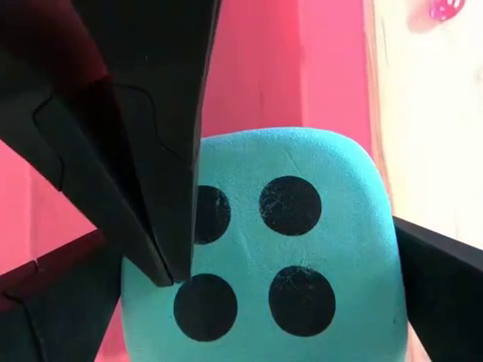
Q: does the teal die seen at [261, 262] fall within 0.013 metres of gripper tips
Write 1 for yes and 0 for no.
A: 0
